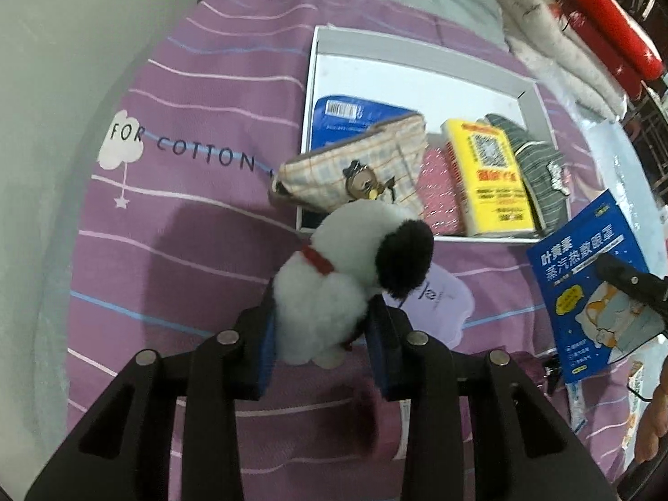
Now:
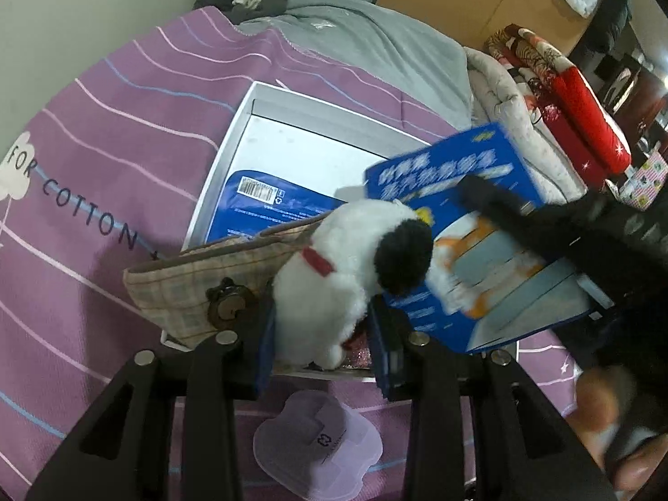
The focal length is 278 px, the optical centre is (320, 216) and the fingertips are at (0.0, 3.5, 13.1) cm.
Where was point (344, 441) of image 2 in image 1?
[444, 297]
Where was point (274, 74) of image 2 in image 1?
[324, 18]
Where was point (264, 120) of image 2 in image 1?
[329, 56]
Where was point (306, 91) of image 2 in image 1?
[355, 27]
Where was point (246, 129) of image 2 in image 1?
[317, 65]
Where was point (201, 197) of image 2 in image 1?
[305, 120]
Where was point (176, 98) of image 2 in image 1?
[251, 54]
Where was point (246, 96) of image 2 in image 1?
[314, 40]
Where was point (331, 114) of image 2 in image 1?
[383, 43]
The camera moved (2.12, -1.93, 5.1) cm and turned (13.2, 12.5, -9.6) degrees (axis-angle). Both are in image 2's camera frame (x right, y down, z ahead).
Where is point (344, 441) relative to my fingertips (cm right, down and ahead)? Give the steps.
Match in image 1: (444, 297)
Lens distortion: too large to triangulate
Depth ≈ 11.3 cm
Right of the camera ≈ 1.3 cm
Down from the camera ≈ 12.1 cm
From the fingertips = (right, down, depth) − fingertips = (1.3, 12.1, 11.3) − (0.0, 3.5, 13.1) = (1.3, 8.6, -1.8) cm
Would the fingertips close on that exact spot? no
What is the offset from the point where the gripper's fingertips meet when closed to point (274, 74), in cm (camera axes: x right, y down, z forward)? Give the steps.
Match in image 1: (324, 18)
Lens distortion: too large to triangulate
Depth ≈ 25.9 cm
Right of the camera ≈ -4.8 cm
Down from the camera ≈ -14.7 cm
From the fingertips = (right, down, depth) − fingertips = (-4.8, -14.7, 25.9) − (0.0, 3.5, 13.1) = (-4.8, -18.2, 12.8) cm
Would the fingertips close on that exact spot? no
